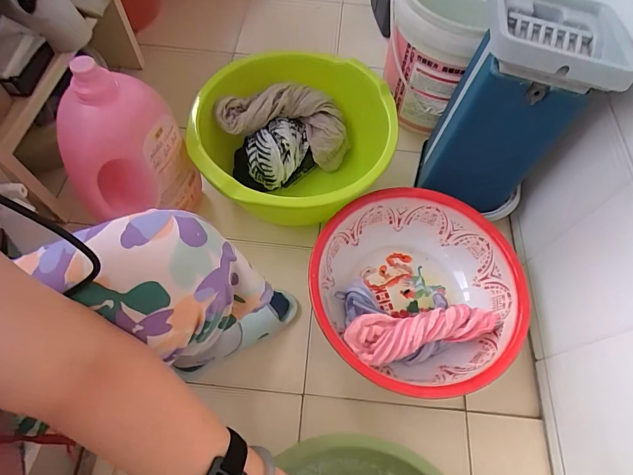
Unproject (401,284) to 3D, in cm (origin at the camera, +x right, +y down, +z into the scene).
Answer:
(17.3, 9.5, 78.8)

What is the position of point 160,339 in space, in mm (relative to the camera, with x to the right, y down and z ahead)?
(-137, 90, 340)

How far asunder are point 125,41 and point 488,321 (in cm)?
106.9

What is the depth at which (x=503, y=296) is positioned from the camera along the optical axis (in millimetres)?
718

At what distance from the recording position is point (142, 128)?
0.616m

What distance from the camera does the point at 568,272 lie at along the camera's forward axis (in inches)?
27.78

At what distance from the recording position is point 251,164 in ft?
2.634

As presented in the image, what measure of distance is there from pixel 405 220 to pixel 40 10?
2.536 ft

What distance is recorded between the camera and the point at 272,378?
2.315 ft

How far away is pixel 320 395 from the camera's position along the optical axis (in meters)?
0.700

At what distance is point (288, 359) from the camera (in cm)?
71.8

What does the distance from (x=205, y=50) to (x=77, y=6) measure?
0.351 metres

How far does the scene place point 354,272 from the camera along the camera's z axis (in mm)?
803

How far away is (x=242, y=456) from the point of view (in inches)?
13.40

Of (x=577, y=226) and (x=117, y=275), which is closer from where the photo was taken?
(x=117, y=275)

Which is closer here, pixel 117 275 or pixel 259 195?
pixel 117 275

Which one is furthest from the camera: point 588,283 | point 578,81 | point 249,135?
point 249,135

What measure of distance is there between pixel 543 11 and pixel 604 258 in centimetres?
41.0

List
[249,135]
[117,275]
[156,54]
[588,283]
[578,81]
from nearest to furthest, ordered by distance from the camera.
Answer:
1. [117,275]
2. [578,81]
3. [588,283]
4. [249,135]
5. [156,54]

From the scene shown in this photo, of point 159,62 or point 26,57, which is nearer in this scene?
point 26,57

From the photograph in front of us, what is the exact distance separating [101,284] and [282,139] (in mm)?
566

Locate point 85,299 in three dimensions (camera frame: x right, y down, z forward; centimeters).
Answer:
(-18.6, 5.0, 31.1)

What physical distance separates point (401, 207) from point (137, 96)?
20.14 inches
